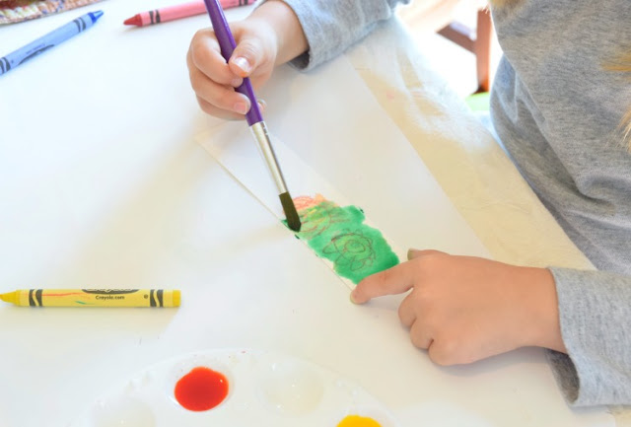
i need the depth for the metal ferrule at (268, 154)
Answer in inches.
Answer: Approx. 20.7 in
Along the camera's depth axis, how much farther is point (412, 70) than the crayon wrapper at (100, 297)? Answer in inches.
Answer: Approx. 5.2 in
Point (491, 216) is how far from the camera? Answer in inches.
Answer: Approx. 20.6 in
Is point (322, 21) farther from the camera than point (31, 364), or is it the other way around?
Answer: Point (322, 21)
